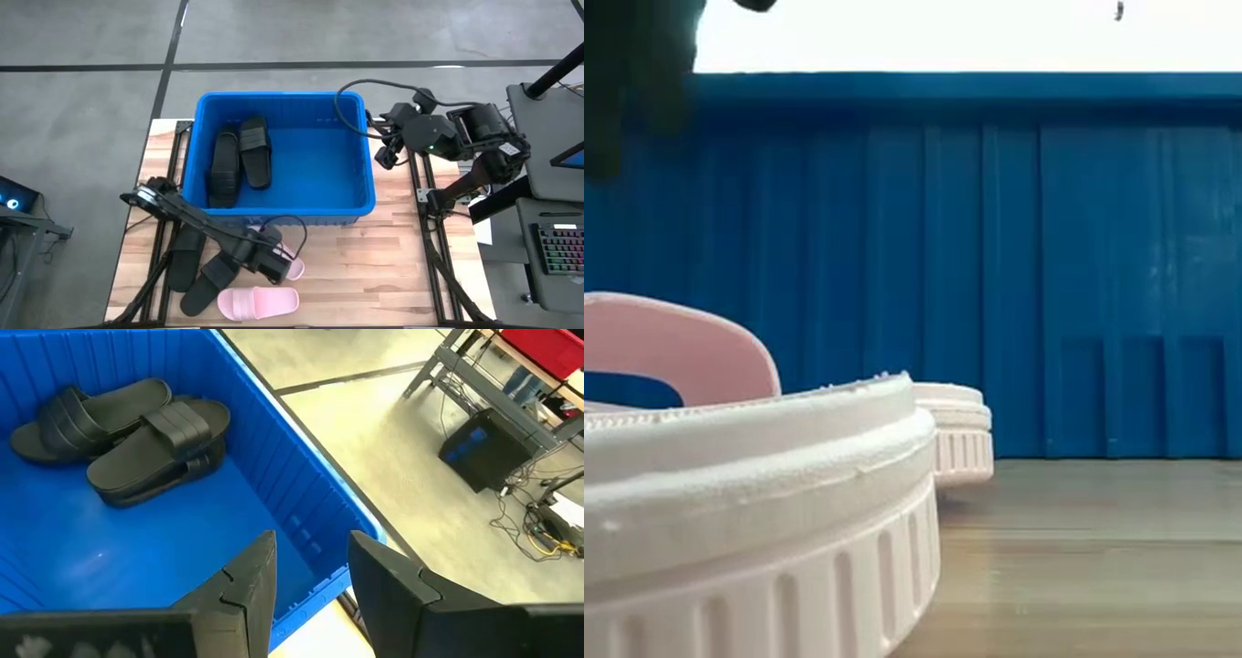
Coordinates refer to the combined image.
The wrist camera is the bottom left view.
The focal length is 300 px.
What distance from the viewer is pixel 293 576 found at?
1.860 feet

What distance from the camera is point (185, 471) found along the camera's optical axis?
56.1cm

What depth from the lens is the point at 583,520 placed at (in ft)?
8.087

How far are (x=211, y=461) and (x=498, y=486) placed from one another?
2.655 m

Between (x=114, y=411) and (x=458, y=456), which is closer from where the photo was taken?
(x=114, y=411)

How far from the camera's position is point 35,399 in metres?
0.505

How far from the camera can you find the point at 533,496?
277.0 centimetres

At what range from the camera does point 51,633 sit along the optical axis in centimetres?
3.4

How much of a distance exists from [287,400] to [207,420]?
188.9 centimetres

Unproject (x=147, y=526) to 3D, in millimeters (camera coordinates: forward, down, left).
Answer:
(530, 62, 255)

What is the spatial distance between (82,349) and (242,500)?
15.06 inches

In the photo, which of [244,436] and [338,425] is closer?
[244,436]

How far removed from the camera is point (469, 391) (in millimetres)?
2781

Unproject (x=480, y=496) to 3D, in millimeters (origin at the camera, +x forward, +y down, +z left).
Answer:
(2484, 48, -1602)

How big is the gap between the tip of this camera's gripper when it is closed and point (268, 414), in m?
0.451

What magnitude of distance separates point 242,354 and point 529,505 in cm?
281.2

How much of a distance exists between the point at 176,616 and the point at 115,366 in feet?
2.129

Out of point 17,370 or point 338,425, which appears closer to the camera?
point 17,370

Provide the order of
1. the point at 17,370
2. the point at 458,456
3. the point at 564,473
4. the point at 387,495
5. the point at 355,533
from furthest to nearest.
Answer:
1. the point at 564,473
2. the point at 458,456
3. the point at 387,495
4. the point at 17,370
5. the point at 355,533

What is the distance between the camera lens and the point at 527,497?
8.907 ft

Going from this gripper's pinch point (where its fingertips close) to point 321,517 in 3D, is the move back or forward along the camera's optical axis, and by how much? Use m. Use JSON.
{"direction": "forward", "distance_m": 0.409}

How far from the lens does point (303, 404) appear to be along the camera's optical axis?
7.821ft

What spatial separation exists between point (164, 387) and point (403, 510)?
6.152 feet

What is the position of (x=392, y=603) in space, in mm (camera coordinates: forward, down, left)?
(73, 28, -25)

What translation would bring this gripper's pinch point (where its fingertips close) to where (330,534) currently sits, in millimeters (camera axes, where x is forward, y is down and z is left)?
(406, 57, -60)

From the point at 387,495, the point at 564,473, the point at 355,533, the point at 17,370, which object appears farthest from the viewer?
the point at 564,473

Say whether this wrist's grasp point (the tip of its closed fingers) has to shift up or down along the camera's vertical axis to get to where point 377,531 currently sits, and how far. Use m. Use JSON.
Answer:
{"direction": "down", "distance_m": 0.043}
